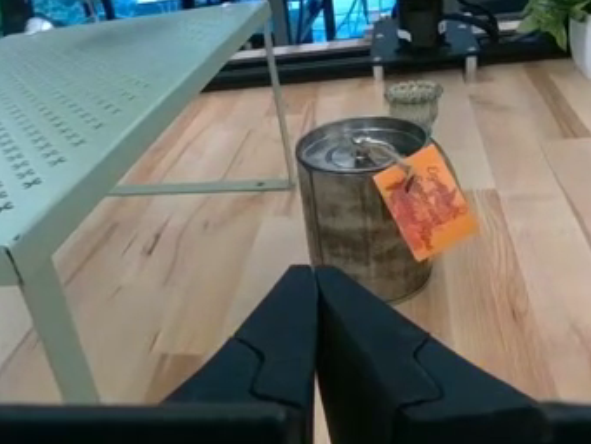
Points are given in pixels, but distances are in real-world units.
A straight line from the spot at column 524, row 115 to the spot at column 289, row 121 would be 237 mm long.
A straight line from the spot at column 25, row 126 to the spot at column 567, row 241 would be 325 mm long.
A straight line from the spot at column 39, row 197 to the spot at column 23, row 340 would be 220 mm long.
